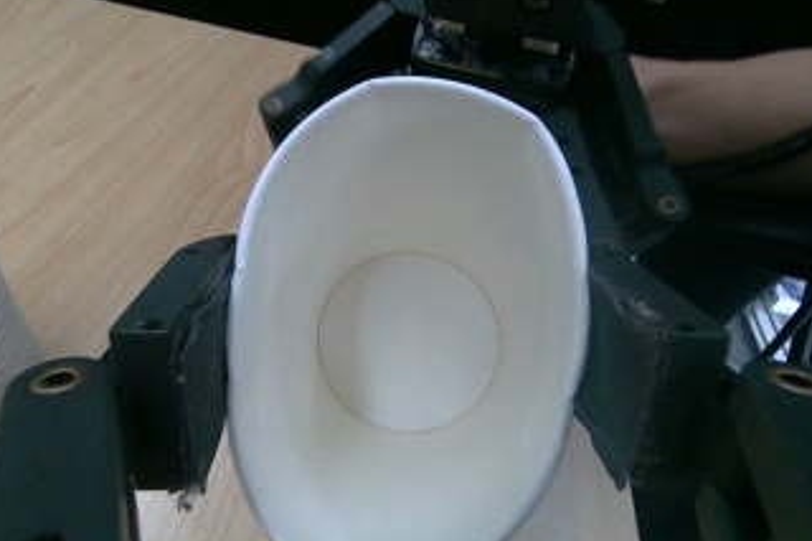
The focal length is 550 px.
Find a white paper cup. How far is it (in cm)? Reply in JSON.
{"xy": [409, 293], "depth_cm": 13.4}
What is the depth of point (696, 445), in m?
0.076
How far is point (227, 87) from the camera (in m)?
0.410
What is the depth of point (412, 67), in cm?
18.0
